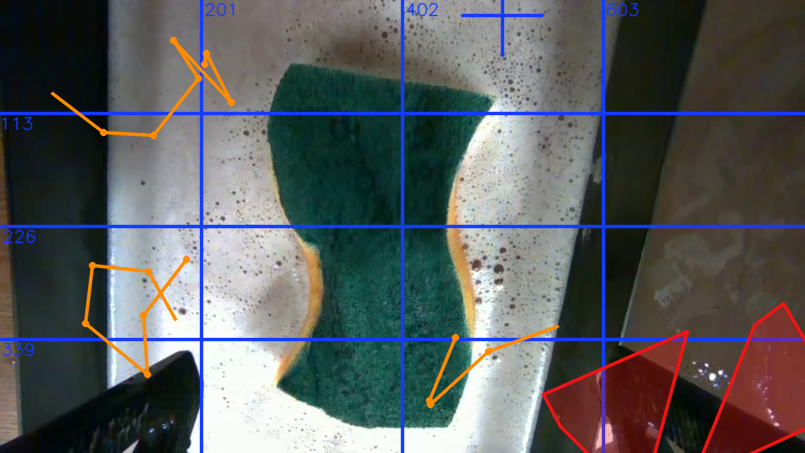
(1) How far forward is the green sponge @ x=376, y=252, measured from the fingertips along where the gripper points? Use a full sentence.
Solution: The green sponge @ x=376, y=252 lies ahead of the gripper tips, along the gripper axis, by 1.6 in.
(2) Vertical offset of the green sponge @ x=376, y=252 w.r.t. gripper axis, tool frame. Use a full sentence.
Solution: Aligning the fingers with the green sponge @ x=376, y=252, as seen in the wrist camera, takes a vertical move of 0.4 in up.
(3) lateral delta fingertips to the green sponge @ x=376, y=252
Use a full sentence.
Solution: The lateral move that lines the hand up with the green sponge @ x=376, y=252 is 0.3 in to the left.
